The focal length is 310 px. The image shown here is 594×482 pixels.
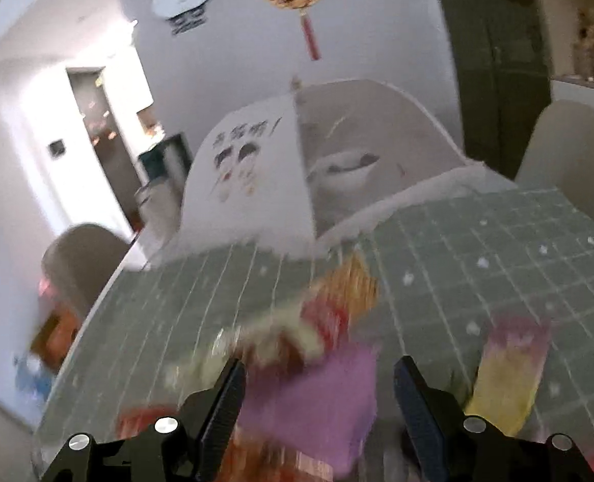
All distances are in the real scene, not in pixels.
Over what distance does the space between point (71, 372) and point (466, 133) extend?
2.102 metres

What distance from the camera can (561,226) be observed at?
348 mm

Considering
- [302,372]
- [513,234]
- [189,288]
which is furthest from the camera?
[189,288]

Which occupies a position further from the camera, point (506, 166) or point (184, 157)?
point (506, 166)

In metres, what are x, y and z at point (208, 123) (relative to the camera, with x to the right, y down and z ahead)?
(-0.523, -0.702, 1.729)

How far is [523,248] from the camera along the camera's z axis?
1.103 feet

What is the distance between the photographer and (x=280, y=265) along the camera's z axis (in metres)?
0.456

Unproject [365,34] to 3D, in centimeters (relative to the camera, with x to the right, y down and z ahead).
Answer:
(35.6, -120.0, 149.2)

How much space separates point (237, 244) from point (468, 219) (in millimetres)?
387

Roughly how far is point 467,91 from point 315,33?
35.96 inches

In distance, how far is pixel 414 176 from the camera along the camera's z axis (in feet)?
1.780

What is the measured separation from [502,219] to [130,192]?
366.9cm

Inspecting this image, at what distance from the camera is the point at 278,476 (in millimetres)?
154

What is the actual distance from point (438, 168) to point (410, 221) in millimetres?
181

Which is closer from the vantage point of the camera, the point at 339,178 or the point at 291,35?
the point at 339,178

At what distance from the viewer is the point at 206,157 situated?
0.626 m

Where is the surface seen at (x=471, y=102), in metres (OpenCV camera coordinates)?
(0.964, -0.832, 1.478)

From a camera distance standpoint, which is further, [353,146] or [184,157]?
[184,157]

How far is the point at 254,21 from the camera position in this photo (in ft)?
4.703

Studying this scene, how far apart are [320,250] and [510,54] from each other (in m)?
1.377

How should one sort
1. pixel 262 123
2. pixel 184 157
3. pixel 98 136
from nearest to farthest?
1. pixel 262 123
2. pixel 184 157
3. pixel 98 136

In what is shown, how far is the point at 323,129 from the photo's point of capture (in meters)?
0.646

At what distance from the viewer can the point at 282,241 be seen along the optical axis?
50.1 centimetres
